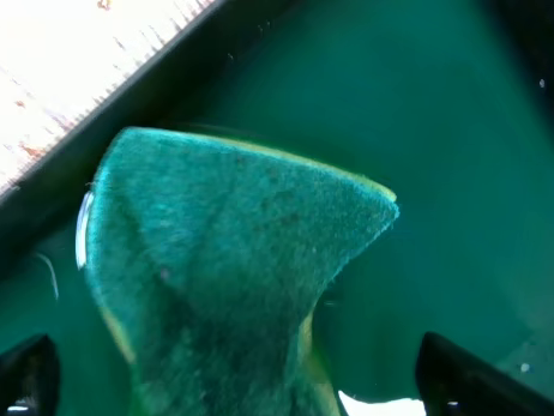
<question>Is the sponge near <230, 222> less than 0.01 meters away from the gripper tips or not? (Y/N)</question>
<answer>N</answer>
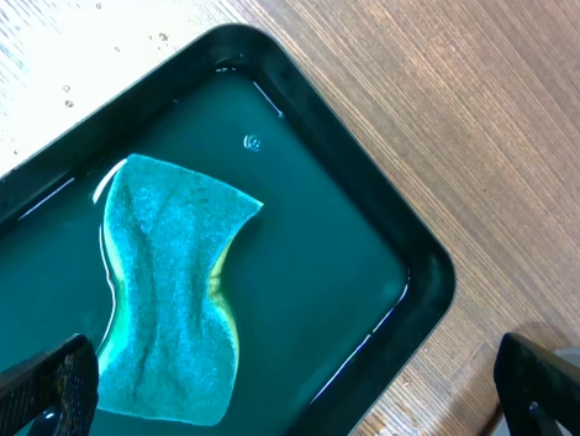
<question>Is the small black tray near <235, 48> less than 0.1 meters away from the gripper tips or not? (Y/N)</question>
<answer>N</answer>
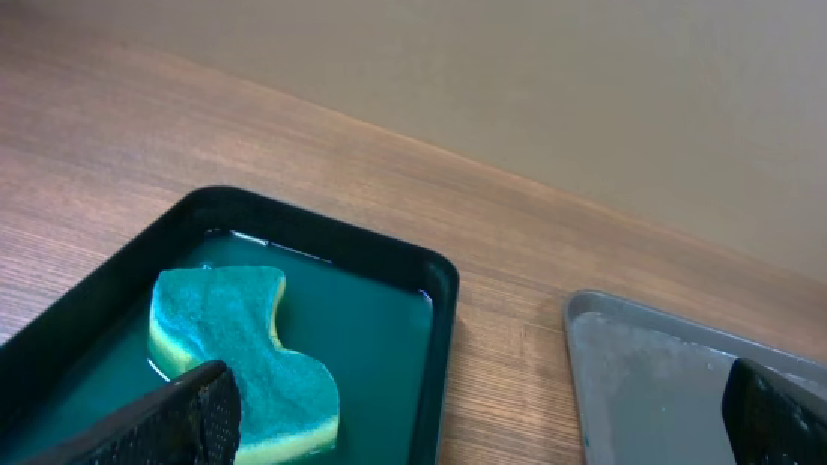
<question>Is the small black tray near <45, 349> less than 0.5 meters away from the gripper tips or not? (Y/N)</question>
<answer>Y</answer>
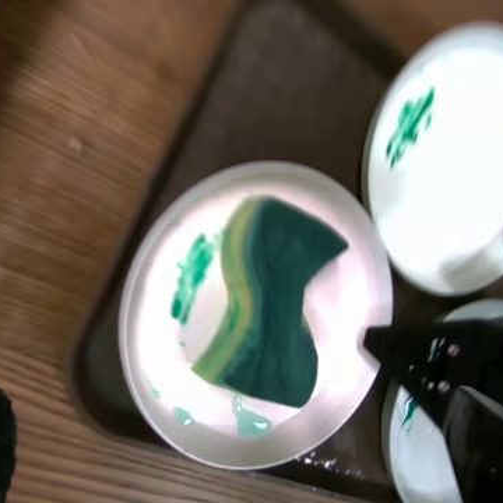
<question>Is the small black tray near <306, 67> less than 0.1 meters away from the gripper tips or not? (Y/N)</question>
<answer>N</answer>
